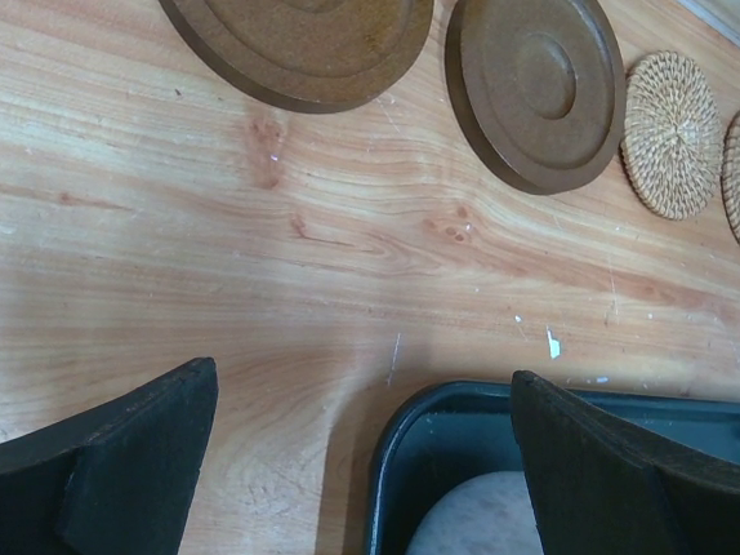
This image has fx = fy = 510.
gap fingertips the tan woven coaster at [672, 142] = 10.0 in.
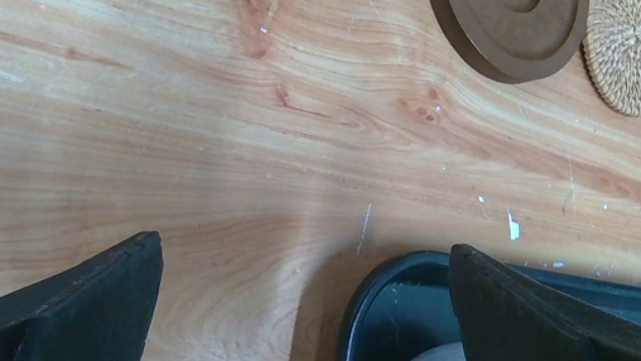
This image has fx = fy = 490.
gap fingertips the tan woven coaster at [630, 43] = 10.5 in.
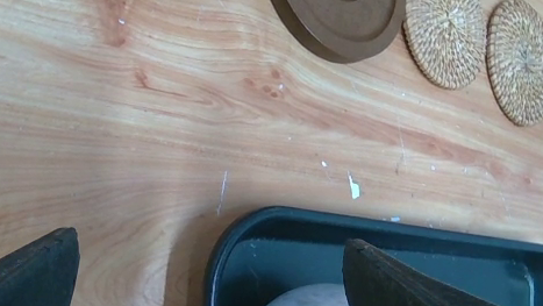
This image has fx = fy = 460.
gap fingertips the tan woven coaster at [444, 21] = 10.7 in.
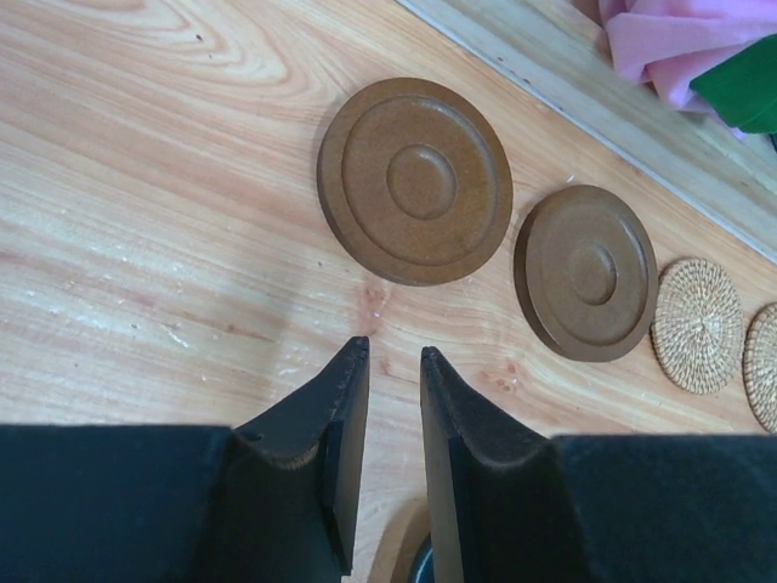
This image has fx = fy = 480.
gap fingertips the tan woven coaster at [699, 318] = 11.1 in.
